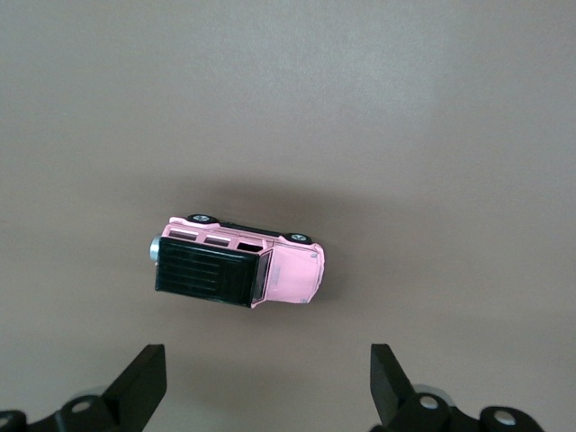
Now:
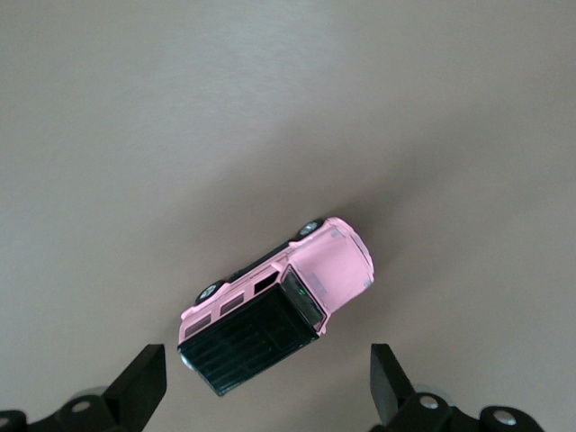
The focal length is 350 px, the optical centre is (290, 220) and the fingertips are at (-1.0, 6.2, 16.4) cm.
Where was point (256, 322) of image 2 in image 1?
[223, 266]
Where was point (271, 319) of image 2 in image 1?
[233, 273]
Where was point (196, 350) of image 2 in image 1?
[171, 250]
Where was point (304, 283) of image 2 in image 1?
[270, 268]
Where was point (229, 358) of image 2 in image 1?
[186, 273]
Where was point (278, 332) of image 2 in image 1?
[230, 284]
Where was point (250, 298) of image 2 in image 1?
[232, 248]
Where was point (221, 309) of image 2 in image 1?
[207, 238]
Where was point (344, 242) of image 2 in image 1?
[313, 266]
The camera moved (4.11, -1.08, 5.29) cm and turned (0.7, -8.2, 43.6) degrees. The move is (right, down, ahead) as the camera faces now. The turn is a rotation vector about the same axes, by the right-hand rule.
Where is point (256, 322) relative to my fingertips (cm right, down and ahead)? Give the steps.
Match in image 1: (223, 266)
Lens distortion: small
Without the rotation = (223, 266) rotated by (-0.7, 8.2, -43.6) degrees = (320, 285)
Shift in x = 320 - 256 = 64 px
Pixels from centre = 320 - 290 = 30 px
Depth = (focal length * move right - pixels from centre * move ahead) / shift = (350 * 4.11 - 30 * 5.29) / 64 = (1438.5 - 158.7) / 64 = 1279.8 / 64 = 20.0 cm
Right of the camera = (x - centre x) * depth / focal length = (256 - 290) * 20.0 / 350 = -1.9 cm
Down from the camera = (y - centre y) * depth / focal length = (322 - 220) * 20.0 / 350 = 5.8 cm
Offset = (right, down, depth) - fingertips = (-1.9, 5.8, 20.0) - (-1.0, 6.2, 16.4) = (-0.9, -0.4, 3.6) cm
Would closing now pinch that exact spot? no
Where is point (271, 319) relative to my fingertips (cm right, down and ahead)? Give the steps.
Match in image 1: (233, 273)
Lens distortion: small
Without the rotation = (233, 273) rotated by (-0.7, 8.2, -43.6) degrees = (332, 283)
Shift in x = 332 - 271 = 61 px
Pixels from centre = 332 - 290 = 42 px
Depth = (focal length * move right - pixels from centre * move ahead) / shift = (350 * 4.11 - 42 * 5.29) / 61 = (1438.5 - 222.18) / 61 = 1216.32 / 61 = 19.9 cm
Right of the camera = (x - centre x) * depth / focal length = (271 - 290) * 19.9 / 350 = -1.1 cm
Down from the camera = (y - centre y) * depth / focal length = (319 - 220) * 19.9 / 350 = 5.6 cm
Offset = (right, down, depth) - fingertips = (-1.1, 5.6, 19.9) - (-1.0, 6.2, 16.4) = (-0.1, -0.6, 3.5) cm
Would closing now pinch that exact spot? no
